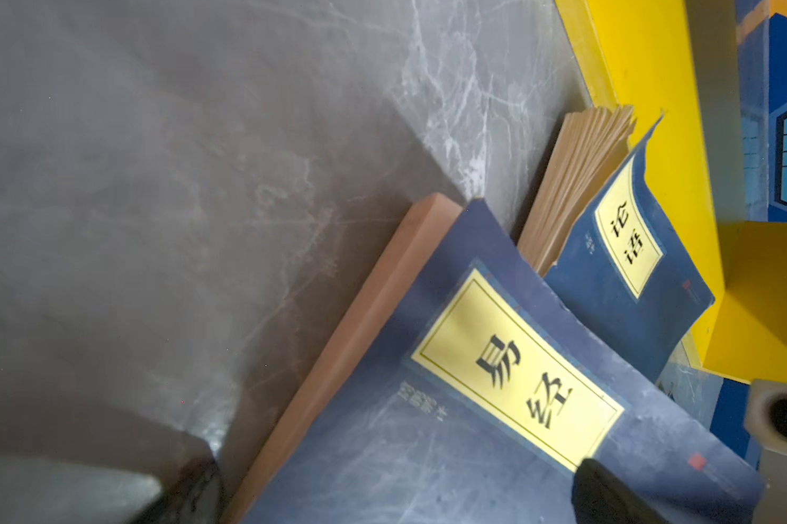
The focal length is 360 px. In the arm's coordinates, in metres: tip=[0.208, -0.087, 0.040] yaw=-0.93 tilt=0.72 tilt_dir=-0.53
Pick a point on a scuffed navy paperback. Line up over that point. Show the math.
Scuffed navy paperback: at (399, 516)
Spot straight below the gripper: (379, 467)
Gap right in the image ~ 0.006 m
Gap up in the image ~ -0.018 m
Image right, in the arm's axes = (cos(yaw), sin(yaw)) = (cos(-0.93), sin(-0.93)) = (0.598, -0.802)
Image up, in the arm's axes = (-sin(yaw), cos(yaw)) = (0.802, 0.598)
Move = gap right * image right + gap up * image up = 0.006 * (0.598, -0.802) + (-0.018) * (0.802, 0.598) = (-0.011, -0.016) m
Target = tip + move = (0.208, -0.087) + (-0.011, -0.016) = (0.197, -0.103) m
Length of the move = sqrt((-0.011)**2 + (-0.016)**2) = 0.019 m
Lined up to begin with (within 0.02 m)? 0.019 < 0.02, so yes
